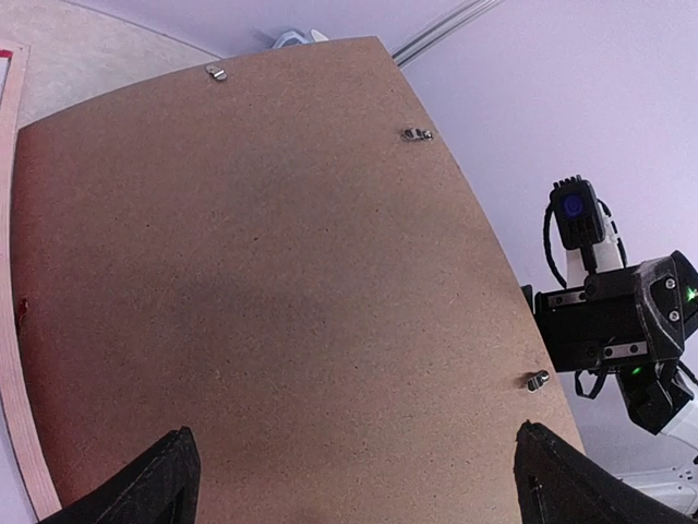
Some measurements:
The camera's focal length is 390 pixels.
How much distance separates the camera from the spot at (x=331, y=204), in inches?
Looks like 8.6 in.
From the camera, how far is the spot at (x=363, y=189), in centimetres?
Approximately 22.6 cm.
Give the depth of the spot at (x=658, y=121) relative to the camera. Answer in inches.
Roughly 18.3 in.
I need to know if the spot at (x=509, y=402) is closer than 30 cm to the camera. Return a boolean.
true
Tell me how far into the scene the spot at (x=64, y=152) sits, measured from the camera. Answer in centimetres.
Looks like 19.8 cm.
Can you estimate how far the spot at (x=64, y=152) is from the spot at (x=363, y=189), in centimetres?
Best guess: 20.0 cm.
